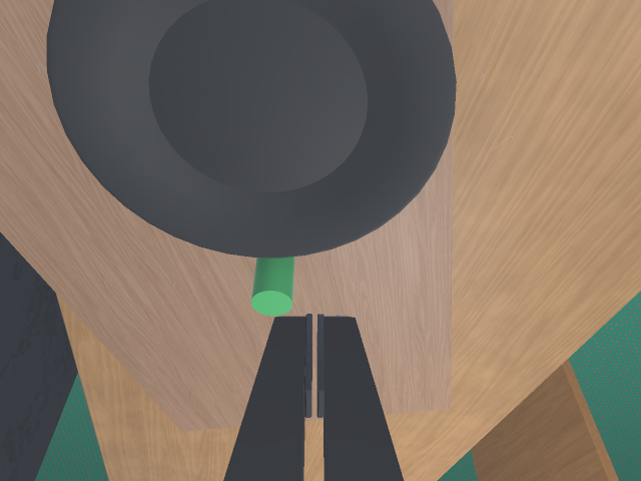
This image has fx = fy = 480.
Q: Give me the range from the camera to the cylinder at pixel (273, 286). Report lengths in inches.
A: Around 14.9 inches
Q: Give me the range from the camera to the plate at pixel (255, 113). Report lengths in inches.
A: Around 12.5 inches
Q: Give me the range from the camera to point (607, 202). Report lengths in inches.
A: Around 14.9 inches
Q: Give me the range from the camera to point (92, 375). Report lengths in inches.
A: Around 22.3 inches
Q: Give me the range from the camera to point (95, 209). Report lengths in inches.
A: Around 15.1 inches
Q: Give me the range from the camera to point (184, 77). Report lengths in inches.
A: Around 11.8 inches
